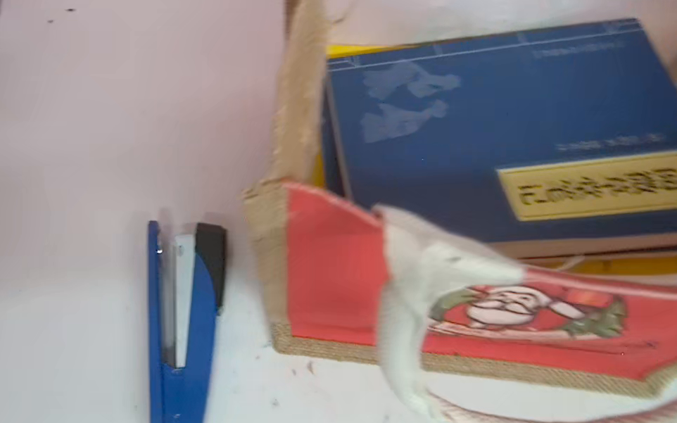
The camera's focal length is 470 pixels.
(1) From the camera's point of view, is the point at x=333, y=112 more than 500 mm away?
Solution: No
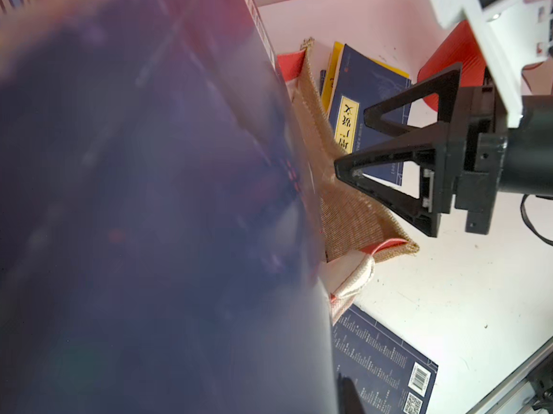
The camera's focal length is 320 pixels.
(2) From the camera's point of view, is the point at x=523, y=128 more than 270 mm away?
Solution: No
